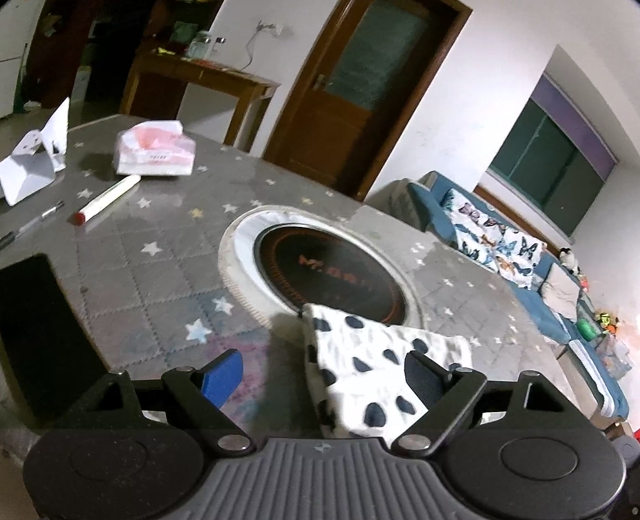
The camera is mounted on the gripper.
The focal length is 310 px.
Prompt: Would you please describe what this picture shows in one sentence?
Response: A gripper is held over a grey, star-patterned quilted surface with a spotted cloth, a round dark-centred object, a marker and a tissue pack on it, in a room with a door, a small table and a sofa.

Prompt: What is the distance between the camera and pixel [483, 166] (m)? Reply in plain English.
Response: Roughly 2.26 m.

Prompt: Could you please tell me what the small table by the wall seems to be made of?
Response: It seems to be made of wood.

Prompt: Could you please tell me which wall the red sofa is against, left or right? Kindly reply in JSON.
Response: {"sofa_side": "right", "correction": "The sofa is blue, not red."}

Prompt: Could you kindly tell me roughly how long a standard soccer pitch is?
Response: A standard soccer pitch is roughly 105 metres long.

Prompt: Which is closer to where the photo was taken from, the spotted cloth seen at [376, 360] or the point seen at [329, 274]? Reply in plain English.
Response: The spotted cloth is the nearer one.

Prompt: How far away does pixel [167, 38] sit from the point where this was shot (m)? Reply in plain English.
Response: About 1.88 m from the camera.

